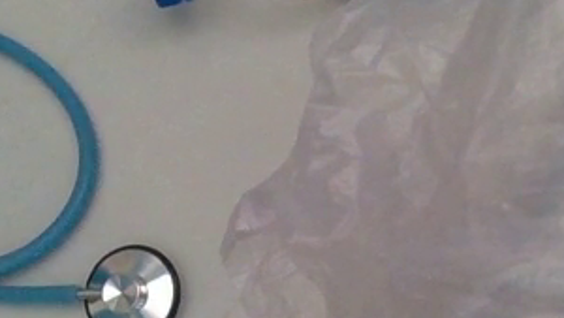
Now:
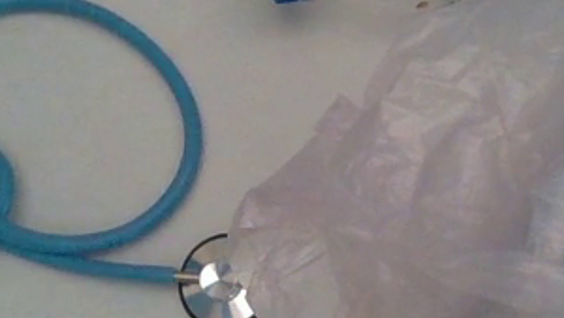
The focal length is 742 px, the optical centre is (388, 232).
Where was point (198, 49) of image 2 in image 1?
[87, 61]
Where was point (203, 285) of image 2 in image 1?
[106, 300]
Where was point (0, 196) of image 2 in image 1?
out of view
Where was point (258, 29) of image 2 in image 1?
[147, 34]
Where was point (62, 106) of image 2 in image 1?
out of view
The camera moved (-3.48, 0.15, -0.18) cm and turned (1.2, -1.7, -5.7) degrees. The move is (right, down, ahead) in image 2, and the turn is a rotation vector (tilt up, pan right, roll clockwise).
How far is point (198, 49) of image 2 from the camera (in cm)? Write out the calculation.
In image 1: (87, 61)
Lens distortion: small
With the camera's turn undone = (87, 61) rotated by (-1.2, 1.7, 5.7) degrees = (131, 52)
Shift in x = 131 - 198 = -67 px
Pixels from centre = 131 - 388 = -257 px
Depth = (focal length × move right - pixels from centre × move ahead) / shift = (742 × (-3.48) - (-257) × (-0.18)) / (-67) = (-2582.16 - 46.26) / (-67) = -2628.42 / (-67) = 39.2 cm
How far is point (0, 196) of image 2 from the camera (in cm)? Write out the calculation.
In image 1: out of view, so can't triangulate
Depth ≈ 34.6 cm
